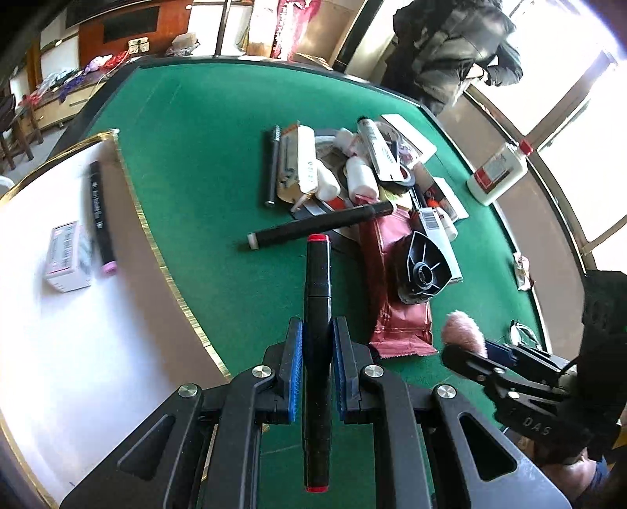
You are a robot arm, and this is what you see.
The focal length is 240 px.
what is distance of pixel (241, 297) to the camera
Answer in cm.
Around 19.1 cm.

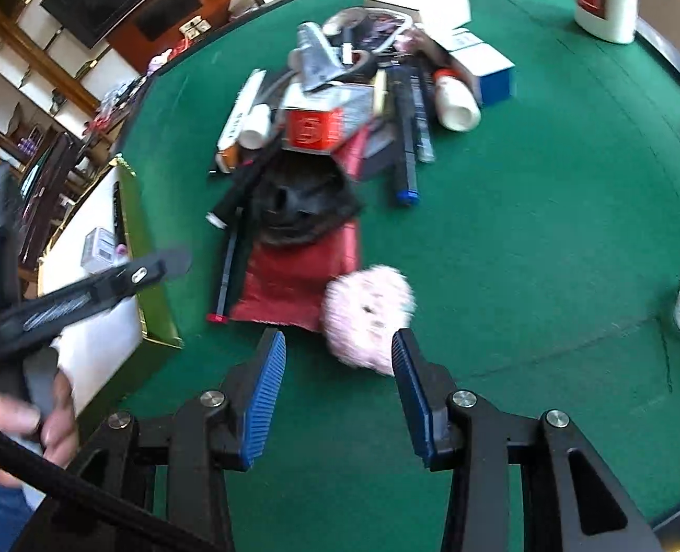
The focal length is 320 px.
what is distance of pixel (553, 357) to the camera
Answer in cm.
Around 14.6 cm.

